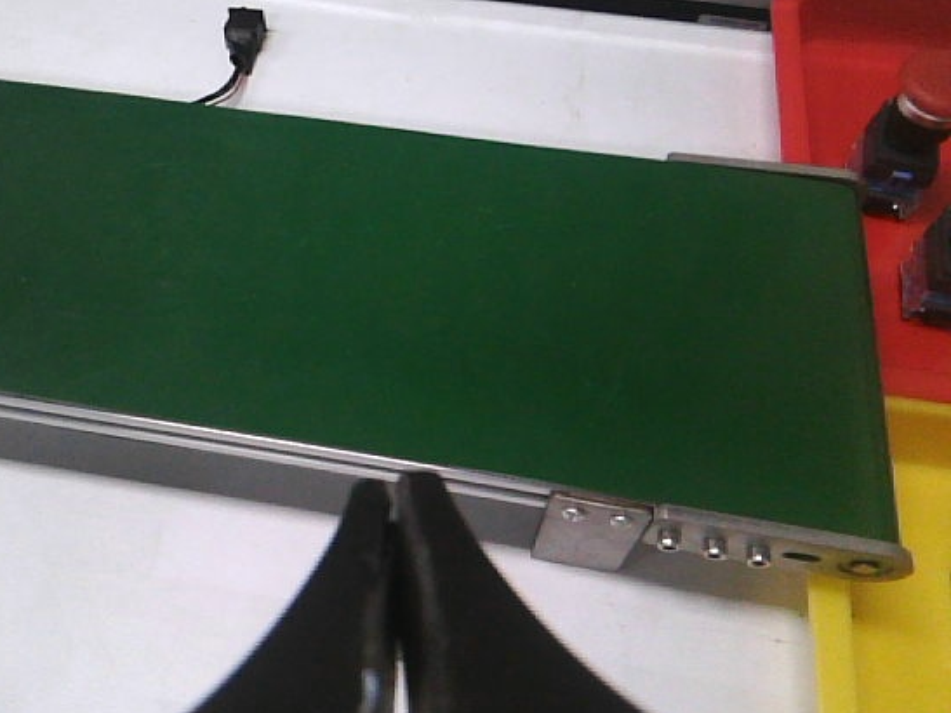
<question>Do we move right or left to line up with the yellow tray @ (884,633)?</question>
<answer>right</answer>
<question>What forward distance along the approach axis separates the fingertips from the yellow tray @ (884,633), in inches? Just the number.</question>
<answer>6.1</answer>
